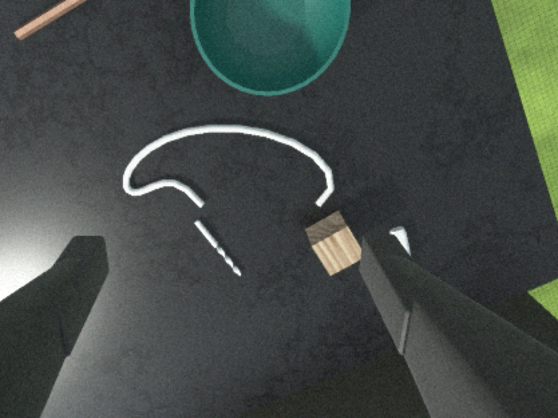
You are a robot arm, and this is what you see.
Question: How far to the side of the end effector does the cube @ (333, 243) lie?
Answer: right: 9 cm

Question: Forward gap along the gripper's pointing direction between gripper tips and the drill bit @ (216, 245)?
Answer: 29 cm

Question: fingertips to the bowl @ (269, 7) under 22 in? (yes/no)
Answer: yes

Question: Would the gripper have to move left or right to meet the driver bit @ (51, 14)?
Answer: left

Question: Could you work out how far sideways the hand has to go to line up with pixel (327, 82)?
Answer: right: 8 cm

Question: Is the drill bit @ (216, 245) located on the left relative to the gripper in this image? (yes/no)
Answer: yes

